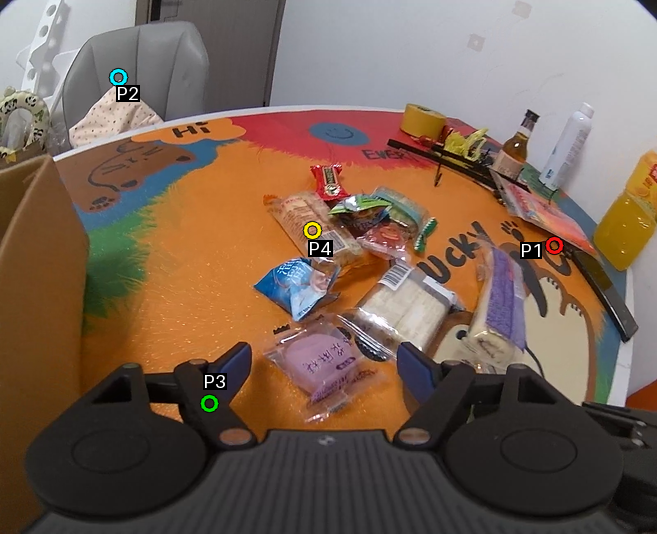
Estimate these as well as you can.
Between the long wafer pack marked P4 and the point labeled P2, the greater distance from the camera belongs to the point labeled P2.
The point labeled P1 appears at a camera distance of thirty-five centimetres.
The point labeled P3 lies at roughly seven centimetres from the camera.
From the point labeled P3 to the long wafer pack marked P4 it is seventeen centimetres.
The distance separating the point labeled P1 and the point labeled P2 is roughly one hundred twelve centimetres.
